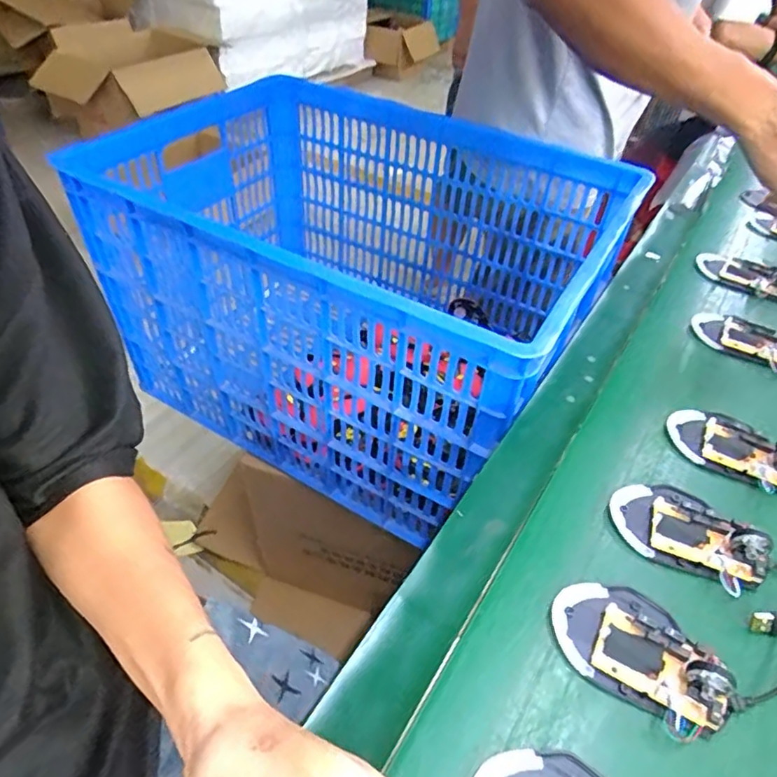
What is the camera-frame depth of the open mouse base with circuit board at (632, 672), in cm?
35.6
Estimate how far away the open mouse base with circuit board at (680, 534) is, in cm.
42.1
